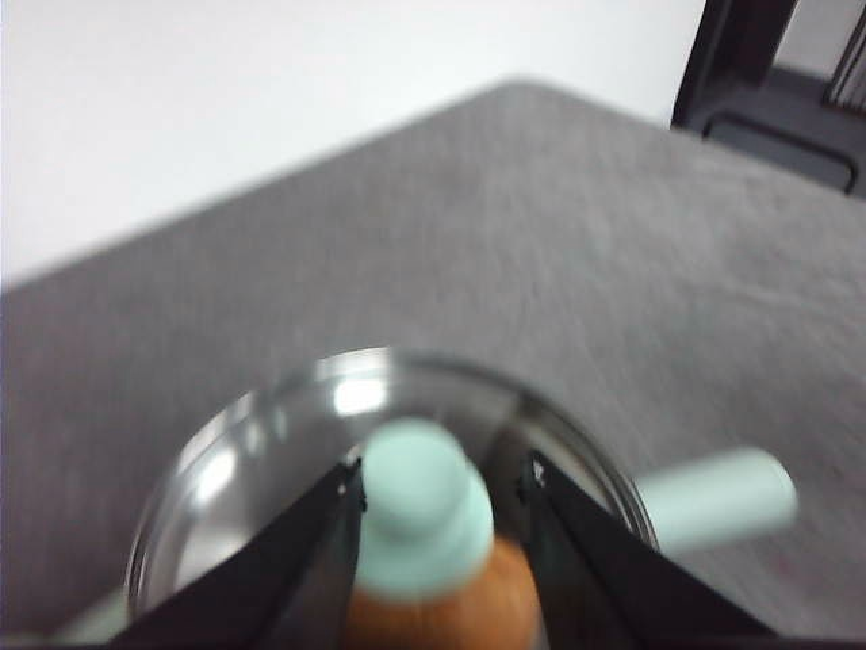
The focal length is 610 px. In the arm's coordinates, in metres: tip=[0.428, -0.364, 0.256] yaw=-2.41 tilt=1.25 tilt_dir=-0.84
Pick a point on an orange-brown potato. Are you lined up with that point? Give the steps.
Orange-brown potato: at (441, 608)
Spot straight below the gripper: (441, 645)
Gap right in the image: about 0.000 m
Gap up in the image: about 0.008 m
Image right, in the arm's axes = (cos(yaw), sin(yaw)) = (cos(-2.41), sin(-2.41)) = (-0.744, -0.668)
Image up, in the arm's axes = (-sin(yaw), cos(yaw)) = (0.668, -0.744)
Move = gap right * image right + gap up * image up = 0.000 * (-0.744, -0.668) + 0.008 * (0.668, -0.744) = (0.005, -0.006) m
New position = tip + move = (0.428, -0.364) + (0.005, -0.006) = (0.433, -0.370) m
Distance to move = sqrt(0.005^2 + (-0.006)^2) = 0.008 m
Lined up (within 0.02 m)? 0.008 < 0.02, so yes
